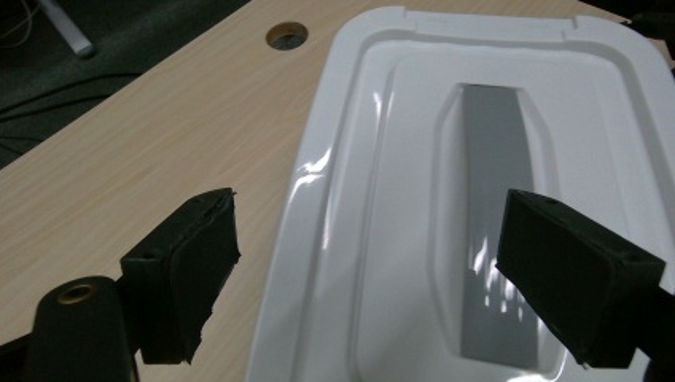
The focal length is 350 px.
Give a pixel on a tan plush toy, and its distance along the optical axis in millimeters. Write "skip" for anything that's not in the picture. skip
